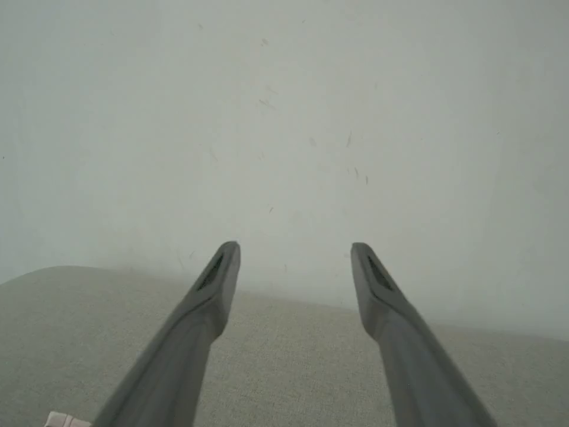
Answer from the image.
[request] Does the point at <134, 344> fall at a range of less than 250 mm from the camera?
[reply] Nope
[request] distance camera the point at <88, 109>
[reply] 613 mm
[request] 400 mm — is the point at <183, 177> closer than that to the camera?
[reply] Nope
